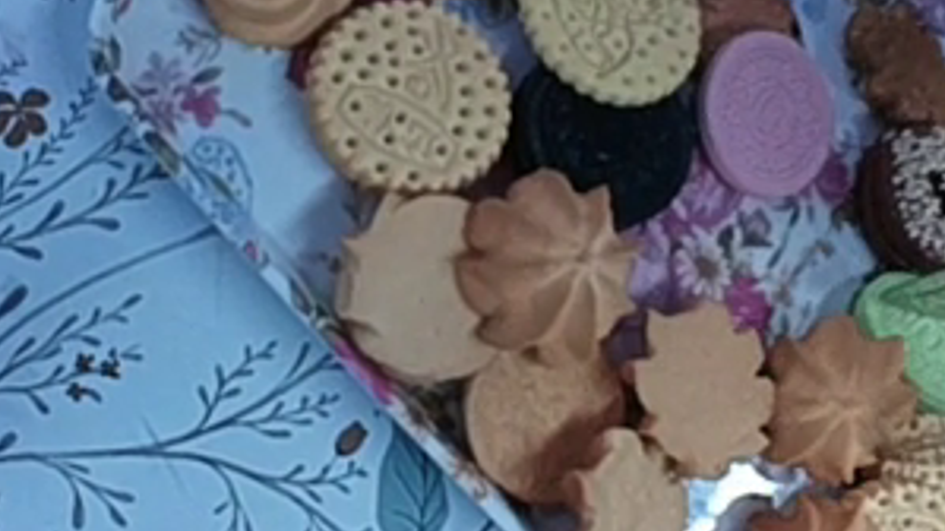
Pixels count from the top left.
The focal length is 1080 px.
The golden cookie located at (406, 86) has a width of 46 millimetres.
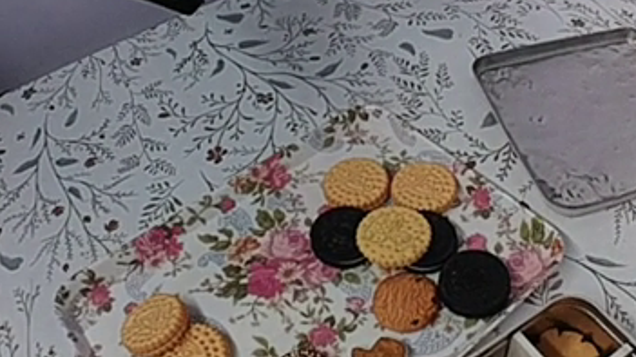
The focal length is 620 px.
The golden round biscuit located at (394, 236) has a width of 46 millimetres.
